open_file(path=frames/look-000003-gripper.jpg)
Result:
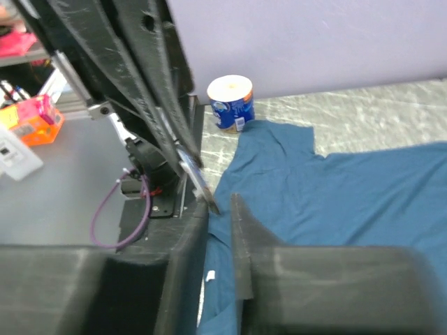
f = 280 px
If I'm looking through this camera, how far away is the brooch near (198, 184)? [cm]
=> 13.4
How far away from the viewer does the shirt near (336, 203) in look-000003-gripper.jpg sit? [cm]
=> 53.1
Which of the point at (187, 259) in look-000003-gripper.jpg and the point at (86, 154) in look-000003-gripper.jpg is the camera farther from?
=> point at (86, 154) in look-000003-gripper.jpg
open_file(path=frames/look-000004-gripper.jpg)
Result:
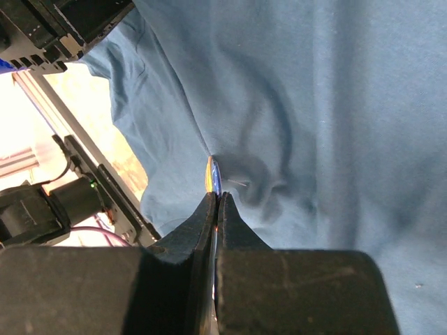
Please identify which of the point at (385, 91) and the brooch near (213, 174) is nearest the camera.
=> point at (385, 91)
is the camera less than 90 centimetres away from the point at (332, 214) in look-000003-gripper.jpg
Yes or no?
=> Yes.
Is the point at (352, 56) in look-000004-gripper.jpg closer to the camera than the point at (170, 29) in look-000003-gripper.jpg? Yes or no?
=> Yes.
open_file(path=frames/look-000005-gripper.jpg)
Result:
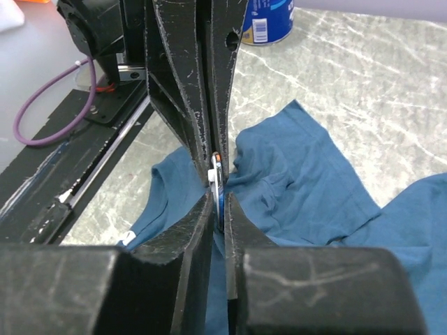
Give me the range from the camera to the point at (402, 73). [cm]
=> 38.2
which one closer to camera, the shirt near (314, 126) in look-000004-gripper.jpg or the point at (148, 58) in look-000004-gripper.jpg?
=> shirt near (314, 126) in look-000004-gripper.jpg
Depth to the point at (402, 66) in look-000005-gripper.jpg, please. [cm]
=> 38.9
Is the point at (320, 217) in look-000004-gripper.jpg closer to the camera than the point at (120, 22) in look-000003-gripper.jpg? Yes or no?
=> No.
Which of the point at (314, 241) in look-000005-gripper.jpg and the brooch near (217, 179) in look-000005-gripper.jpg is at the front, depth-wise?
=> brooch near (217, 179) in look-000005-gripper.jpg
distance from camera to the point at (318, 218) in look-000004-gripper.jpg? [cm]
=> 17.6
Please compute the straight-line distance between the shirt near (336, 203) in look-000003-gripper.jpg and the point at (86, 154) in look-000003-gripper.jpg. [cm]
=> 62.4
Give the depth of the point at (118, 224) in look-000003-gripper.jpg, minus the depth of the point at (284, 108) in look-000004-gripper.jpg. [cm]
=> 41.4
